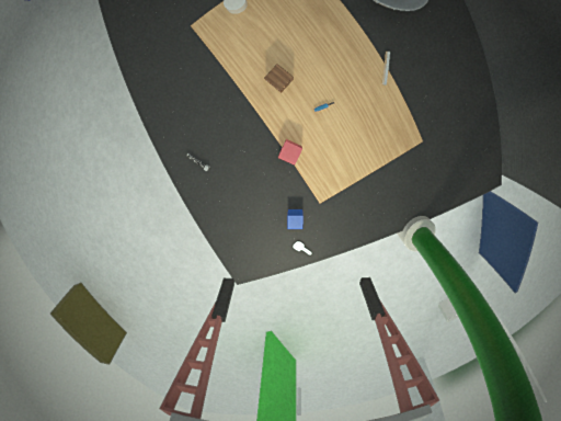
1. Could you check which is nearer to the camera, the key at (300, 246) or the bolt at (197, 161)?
the bolt
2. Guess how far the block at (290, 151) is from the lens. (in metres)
0.394 m
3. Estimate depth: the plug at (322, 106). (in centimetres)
37.9 cm
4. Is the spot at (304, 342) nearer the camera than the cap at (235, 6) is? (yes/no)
no
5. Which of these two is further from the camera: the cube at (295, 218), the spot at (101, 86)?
the spot at (101, 86)
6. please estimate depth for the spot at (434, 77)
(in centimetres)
33.8 cm
